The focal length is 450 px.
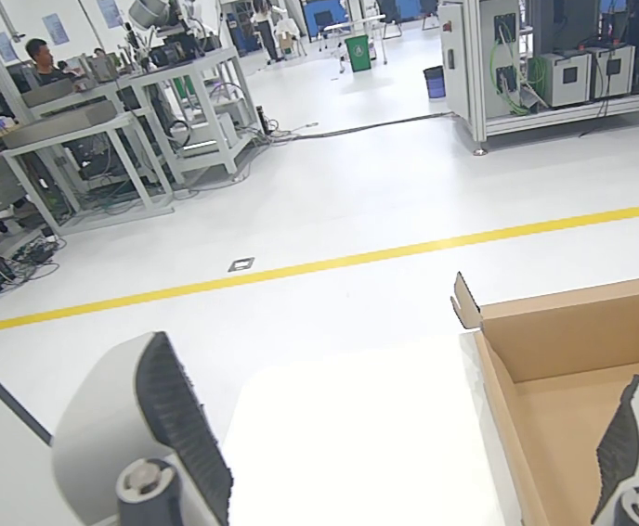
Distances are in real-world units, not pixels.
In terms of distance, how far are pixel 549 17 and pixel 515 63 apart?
417mm

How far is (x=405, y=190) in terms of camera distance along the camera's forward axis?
2.74m

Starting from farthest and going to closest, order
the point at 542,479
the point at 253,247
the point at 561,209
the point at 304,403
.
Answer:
the point at 253,247 > the point at 561,209 > the point at 304,403 > the point at 542,479

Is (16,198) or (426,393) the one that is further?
(16,198)

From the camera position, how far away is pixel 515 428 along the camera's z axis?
0.26 metres

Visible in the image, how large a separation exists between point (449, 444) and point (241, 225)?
2.68 m

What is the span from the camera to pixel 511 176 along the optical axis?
2.54 metres

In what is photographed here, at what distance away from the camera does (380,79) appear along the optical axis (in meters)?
5.59

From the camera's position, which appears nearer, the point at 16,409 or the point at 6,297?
the point at 16,409

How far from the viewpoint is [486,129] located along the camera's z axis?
2.92 metres

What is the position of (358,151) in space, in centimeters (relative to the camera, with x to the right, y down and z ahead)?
(30.8, -83.3, 358.7)

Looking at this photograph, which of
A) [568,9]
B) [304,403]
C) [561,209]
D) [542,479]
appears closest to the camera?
[542,479]

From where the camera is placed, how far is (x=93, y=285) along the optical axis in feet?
8.98

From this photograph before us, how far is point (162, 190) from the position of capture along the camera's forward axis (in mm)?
3933

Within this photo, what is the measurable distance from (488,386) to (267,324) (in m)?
1.63

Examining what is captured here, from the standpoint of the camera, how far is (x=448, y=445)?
1.129 ft

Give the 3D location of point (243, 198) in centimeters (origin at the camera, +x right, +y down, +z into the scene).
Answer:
(-50.9, -42.7, 333.1)

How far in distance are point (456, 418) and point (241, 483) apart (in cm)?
19.7

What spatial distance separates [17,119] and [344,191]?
266.4cm

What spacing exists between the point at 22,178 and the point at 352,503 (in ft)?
13.13

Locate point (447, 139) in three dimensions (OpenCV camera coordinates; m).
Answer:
(0.927, -0.896, 3.344)

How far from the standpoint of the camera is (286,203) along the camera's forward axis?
3.07 meters

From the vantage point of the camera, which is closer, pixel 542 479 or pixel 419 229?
pixel 542 479
